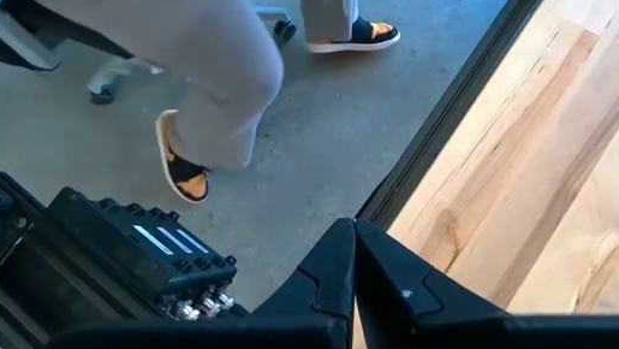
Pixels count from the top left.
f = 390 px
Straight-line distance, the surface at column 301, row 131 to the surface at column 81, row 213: 0.909 m.
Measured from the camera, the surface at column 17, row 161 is 1.292 m away.
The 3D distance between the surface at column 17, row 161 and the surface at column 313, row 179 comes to 0.980 m.
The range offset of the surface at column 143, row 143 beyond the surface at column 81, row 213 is 0.935 m.
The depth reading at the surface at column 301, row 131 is 1.180 m.
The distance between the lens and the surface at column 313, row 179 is 1.148 m.
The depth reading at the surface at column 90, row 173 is 1.242 m.
